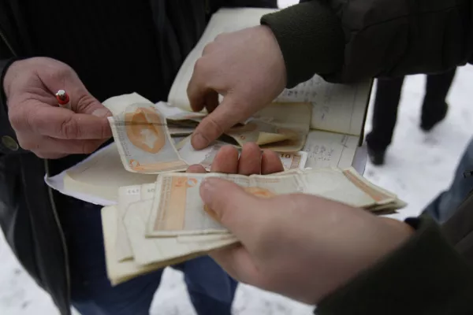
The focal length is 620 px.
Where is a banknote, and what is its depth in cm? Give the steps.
Pixel: (199, 217)
Endpoints: (151, 208), (395, 196)
Span in the image = √((395 − 151)² + (208 − 196)²) = 244 px
Physical span ≈ 14.0 cm
Depth = focal length × physical span ÷ span in the image = 620 × 14.0 ÷ 244 = 35.6 cm
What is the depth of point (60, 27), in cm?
41.1
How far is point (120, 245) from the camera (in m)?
0.32
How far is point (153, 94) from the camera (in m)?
0.48
